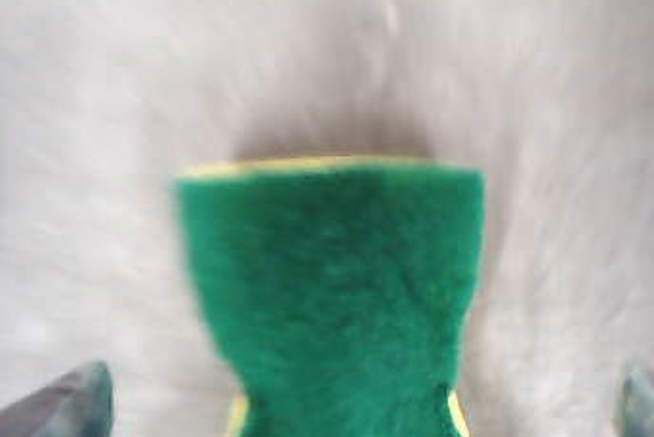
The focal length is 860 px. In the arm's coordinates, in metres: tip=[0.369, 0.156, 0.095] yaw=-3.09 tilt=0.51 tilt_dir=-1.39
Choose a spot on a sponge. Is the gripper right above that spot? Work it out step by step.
Sponge: at (338, 380)
Going straight down, the gripper lands at: (378, 371)
Gap right in the picture ≈ -0.008 m
Gap up in the picture ≈ -0.003 m
Picture right, in the arm's axes = (cos(yaw), sin(yaw)) = (cos(-3.09), sin(-3.09)) = (-0.999, -0.052)
Picture up, in the arm's axes = (-sin(yaw), cos(yaw)) = (0.052, -0.999)
Move = gap right × picture right + gap up × picture up = -0.008 × (-0.999, -0.052) + (-0.003) × (0.052, -0.999) = (0.008, 0.003) m
Target = tip + move = (0.369, 0.156) + (0.008, 0.003) = (0.377, 0.159) m
Distance to move = √(0.008² + 0.003²) = 0.009 m
Lined up (within 0.02 m)? 0.009 < 0.02, so yes
